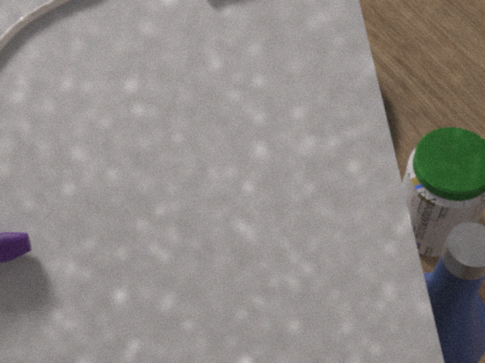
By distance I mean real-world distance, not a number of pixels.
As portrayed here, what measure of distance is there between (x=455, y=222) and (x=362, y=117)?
0.482 metres

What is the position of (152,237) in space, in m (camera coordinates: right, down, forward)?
(-0.030, 0.019, 0.277)

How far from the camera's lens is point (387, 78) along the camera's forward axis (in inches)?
37.20

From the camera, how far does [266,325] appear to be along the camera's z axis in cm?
26.0

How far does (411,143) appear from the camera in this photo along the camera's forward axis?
0.896 m

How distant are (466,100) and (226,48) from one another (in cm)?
65.7

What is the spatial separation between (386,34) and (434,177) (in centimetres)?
30.3

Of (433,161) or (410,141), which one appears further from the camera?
(410,141)

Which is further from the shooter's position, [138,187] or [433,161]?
[433,161]

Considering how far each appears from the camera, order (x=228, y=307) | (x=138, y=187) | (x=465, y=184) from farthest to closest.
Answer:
(x=465, y=184), (x=138, y=187), (x=228, y=307)

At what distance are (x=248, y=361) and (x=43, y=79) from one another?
0.136m

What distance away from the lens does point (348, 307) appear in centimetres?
26.3

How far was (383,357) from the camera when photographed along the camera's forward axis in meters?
0.254

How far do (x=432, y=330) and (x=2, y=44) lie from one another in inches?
7.56

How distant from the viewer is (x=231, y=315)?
0.859ft

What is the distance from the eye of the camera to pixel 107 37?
326mm

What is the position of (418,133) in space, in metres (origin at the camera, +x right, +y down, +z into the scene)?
(0.192, -0.052, 0.903)

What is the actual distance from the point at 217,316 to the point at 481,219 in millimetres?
634

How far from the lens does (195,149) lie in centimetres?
29.7

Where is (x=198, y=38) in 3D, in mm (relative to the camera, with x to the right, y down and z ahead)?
(-17, -56, 325)

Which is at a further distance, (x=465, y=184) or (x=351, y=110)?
(x=465, y=184)

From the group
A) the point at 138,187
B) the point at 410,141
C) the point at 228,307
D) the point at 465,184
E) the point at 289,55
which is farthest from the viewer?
the point at 410,141

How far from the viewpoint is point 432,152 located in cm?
74.4
